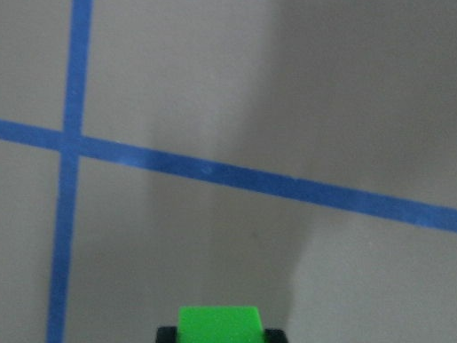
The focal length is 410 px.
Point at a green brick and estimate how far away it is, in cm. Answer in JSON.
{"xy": [219, 323], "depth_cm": 15.0}
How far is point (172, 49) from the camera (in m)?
0.18
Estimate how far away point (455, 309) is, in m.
0.18
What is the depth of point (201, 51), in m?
0.18
